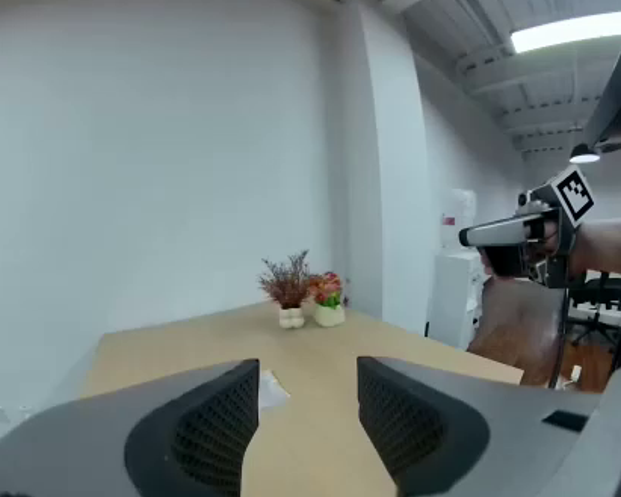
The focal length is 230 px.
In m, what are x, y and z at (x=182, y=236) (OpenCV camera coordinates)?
(-0.554, -0.051, 0.908)

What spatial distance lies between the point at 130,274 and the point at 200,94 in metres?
0.864

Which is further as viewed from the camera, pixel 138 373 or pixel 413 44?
pixel 413 44

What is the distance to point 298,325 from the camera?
0.822 metres

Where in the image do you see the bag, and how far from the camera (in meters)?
(269,392), 0.494 meters

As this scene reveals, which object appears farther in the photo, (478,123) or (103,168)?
(478,123)

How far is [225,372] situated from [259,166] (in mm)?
1101

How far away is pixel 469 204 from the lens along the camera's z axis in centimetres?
145.7

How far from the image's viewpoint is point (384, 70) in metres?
1.190

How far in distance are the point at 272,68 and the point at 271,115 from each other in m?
0.297

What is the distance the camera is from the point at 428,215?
1.457 metres

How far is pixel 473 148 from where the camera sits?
250.0 centimetres

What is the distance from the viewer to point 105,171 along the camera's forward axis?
712 mm

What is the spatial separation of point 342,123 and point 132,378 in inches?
62.86

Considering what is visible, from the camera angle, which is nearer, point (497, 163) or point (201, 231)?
point (201, 231)

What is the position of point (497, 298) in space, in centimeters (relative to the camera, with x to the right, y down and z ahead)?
(259.6, 69.8, 263.8)

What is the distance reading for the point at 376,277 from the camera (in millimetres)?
1283

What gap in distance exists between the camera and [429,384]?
73mm
